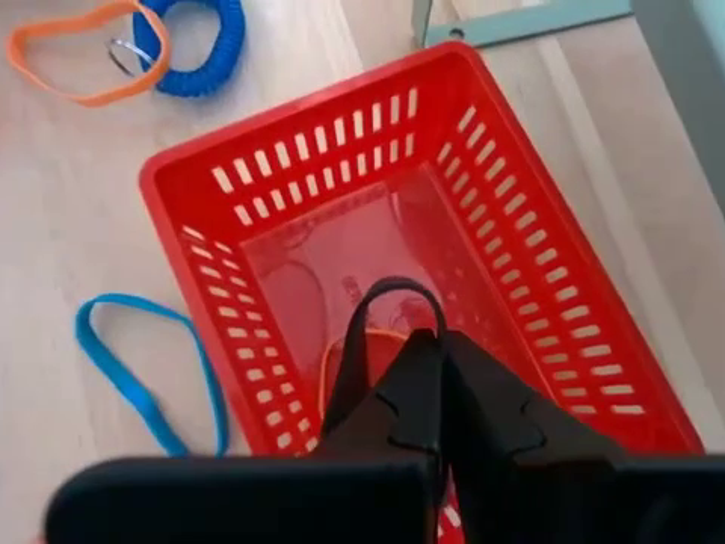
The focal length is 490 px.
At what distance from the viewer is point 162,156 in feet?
0.471

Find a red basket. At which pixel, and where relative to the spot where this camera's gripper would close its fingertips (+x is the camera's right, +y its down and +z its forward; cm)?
(521, 212), offset (3.5, -3.8, 5.1)

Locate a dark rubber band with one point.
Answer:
(367, 327)

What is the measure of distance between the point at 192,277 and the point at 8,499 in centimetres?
11.4

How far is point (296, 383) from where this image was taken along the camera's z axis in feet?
0.603

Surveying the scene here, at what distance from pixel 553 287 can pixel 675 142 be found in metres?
0.115

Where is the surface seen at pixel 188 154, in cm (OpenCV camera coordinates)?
(-5.0, -3.4, 14.4)

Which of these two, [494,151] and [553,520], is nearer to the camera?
[553,520]

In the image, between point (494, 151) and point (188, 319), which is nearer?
point (494, 151)

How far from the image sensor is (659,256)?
0.664 feet

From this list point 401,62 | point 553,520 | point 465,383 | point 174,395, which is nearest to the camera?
point 553,520

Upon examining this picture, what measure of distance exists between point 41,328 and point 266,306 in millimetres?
82

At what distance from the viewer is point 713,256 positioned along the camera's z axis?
20.3cm

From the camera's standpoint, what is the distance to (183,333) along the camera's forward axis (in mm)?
190

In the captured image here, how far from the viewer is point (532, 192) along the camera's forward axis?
0.149 m

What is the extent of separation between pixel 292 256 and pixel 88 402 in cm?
9.0

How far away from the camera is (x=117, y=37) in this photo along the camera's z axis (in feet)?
0.702

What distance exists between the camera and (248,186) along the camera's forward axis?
0.551 ft

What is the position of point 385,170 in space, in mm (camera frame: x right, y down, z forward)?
(10, -41, 196)
